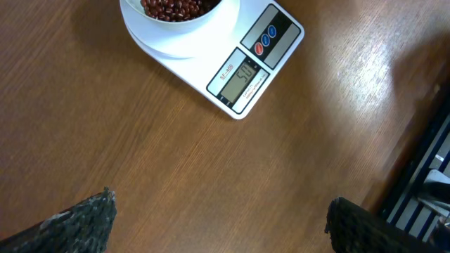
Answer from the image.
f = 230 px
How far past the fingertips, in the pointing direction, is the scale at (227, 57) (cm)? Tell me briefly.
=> 23 centimeters forward.
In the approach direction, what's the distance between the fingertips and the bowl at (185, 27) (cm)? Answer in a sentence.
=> The bowl is 19 centimeters ahead.
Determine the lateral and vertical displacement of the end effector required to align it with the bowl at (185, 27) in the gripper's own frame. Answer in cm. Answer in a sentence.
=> It's 4 centimeters left and 6 centimeters up in the gripper's frame.
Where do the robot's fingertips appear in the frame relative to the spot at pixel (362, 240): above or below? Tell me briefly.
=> The robot's fingertips appear above the spot at pixel (362, 240) in the frame.
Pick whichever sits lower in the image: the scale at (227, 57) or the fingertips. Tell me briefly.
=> In the image, the fingertips appear lower than the scale at (227, 57).
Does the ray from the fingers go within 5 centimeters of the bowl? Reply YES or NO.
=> NO
